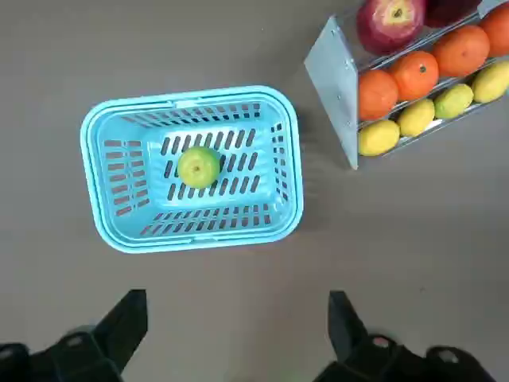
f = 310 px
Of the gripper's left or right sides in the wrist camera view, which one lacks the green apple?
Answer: Right
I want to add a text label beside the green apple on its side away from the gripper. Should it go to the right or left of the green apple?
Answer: Left
